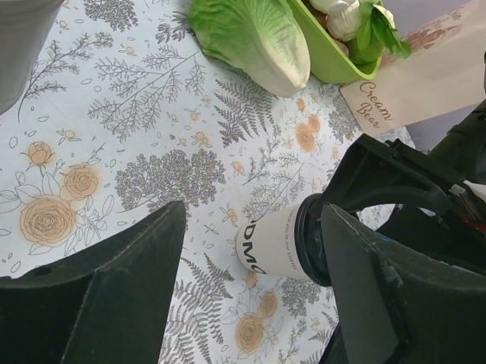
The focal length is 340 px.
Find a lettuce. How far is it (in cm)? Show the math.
Location: (244, 25)
Edge pixels: (202, 51), (291, 10)
Span in pixels = √((291 - 202)² + (51 - 10)²) = 98 px
Real span ≈ 11.9 cm
Depth = focal length · real span / span in pixels = 340 · 11.9 / 98 = 41.3 cm
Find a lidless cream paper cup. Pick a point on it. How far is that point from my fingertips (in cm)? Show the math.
Where the fingertips would meet: at (252, 210), depth ≈ 14.9 cm
Lidless cream paper cup: at (265, 243), depth ≈ 34.3 cm
Forward = object depth - fingertip depth = 34.3 - 14.9 = 19.4 cm
Right of the fingertips ≈ 1.1 cm
Down from the fingertips ≈ 5.7 cm
Straight-line distance = √(forward² + right² + down²) = √(19.4² + 1.1² + 5.7²) = 20.2 cm
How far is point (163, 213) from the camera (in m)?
0.13
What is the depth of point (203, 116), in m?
0.40
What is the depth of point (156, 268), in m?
0.11
